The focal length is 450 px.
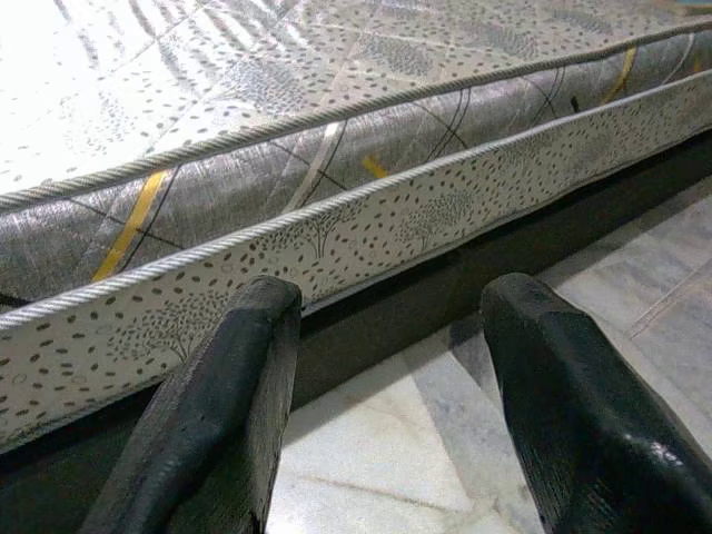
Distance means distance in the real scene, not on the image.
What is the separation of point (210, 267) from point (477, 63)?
34.6cm

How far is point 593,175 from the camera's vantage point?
68.7 cm

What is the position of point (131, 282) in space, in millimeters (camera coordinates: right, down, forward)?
(-162, 14, 326)

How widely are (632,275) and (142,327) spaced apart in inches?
34.44

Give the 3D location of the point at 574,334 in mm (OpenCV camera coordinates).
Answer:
(34, 11, 70)

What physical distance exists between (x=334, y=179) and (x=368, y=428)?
38.7 centimetres

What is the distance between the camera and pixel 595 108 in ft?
1.822

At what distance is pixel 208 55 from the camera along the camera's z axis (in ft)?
1.467

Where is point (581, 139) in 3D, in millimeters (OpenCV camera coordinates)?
(287, -156, 577)

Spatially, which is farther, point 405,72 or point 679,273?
point 679,273

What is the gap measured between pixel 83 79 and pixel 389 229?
1.009ft

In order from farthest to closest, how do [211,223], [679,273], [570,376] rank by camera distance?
[679,273], [211,223], [570,376]

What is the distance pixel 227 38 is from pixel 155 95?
13.5 cm

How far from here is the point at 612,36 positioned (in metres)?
0.569

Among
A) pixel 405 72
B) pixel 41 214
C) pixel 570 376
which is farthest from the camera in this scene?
pixel 405 72

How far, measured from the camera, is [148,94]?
38.6 centimetres

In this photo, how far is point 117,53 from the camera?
1.422 feet

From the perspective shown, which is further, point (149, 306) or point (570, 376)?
point (149, 306)

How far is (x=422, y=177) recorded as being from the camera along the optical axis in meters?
0.439

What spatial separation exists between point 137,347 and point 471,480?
1.485ft

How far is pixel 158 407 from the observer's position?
0.061m

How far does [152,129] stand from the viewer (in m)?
0.349

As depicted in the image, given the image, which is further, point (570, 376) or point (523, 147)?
point (523, 147)
